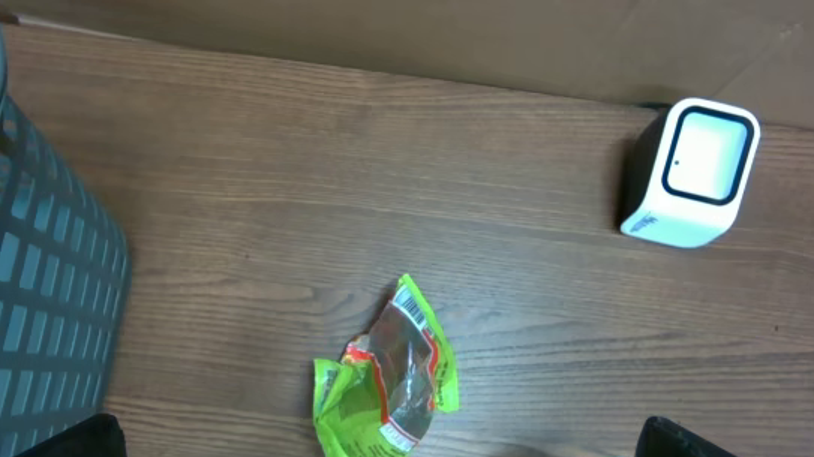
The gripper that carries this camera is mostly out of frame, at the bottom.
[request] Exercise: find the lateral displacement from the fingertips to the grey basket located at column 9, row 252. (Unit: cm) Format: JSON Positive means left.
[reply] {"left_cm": 20.7}
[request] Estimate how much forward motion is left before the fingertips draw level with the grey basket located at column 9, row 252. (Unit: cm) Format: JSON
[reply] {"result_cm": 17.9}
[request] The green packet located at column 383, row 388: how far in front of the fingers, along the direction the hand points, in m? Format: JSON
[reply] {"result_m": 0.250}
